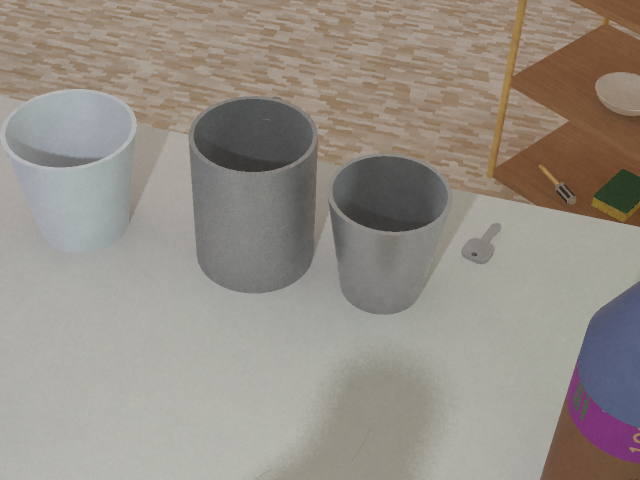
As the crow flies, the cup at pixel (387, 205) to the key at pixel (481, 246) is 3.1 inches.
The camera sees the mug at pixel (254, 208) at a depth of 24.4 inches.
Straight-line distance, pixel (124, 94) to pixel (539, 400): 61.8 inches.
